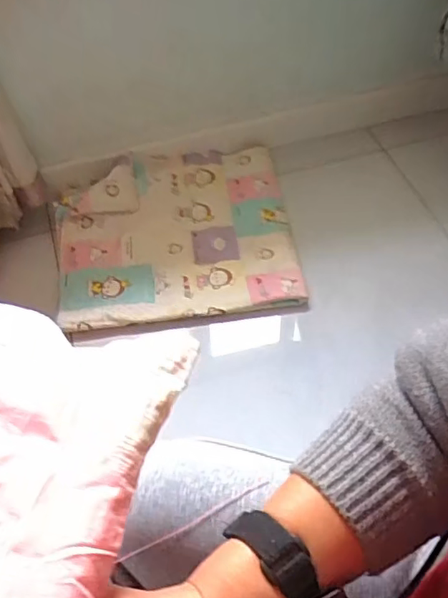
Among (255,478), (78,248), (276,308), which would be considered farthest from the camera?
(78,248)

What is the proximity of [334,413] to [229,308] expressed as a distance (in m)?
0.611

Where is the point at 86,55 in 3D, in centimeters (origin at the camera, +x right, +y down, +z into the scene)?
(-31.1, -54.5, 131.9)

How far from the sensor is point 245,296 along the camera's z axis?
1.074 meters

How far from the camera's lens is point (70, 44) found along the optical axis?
1286 millimetres

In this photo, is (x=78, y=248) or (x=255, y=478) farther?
(x=78, y=248)

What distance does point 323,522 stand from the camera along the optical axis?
1.007ft

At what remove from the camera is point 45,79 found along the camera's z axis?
138.4cm

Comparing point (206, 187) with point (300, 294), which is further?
point (206, 187)

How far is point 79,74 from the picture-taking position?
1371mm

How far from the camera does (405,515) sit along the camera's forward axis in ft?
1.032

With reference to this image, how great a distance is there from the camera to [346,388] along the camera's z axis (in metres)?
1.489

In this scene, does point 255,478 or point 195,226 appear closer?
point 255,478

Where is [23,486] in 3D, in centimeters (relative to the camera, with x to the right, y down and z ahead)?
(-10.9, 10.2, 29.5)

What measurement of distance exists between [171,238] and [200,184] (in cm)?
15.3

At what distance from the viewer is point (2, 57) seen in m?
1.336

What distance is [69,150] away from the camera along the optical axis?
1.548m

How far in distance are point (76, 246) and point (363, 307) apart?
692 mm

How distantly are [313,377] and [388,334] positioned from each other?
0.719 ft

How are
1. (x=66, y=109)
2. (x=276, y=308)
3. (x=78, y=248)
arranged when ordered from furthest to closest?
(x=66, y=109) → (x=78, y=248) → (x=276, y=308)

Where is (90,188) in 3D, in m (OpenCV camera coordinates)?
(-0.292, -0.238, 1.252)

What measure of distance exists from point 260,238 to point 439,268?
1.555ft

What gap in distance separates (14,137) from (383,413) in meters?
1.006
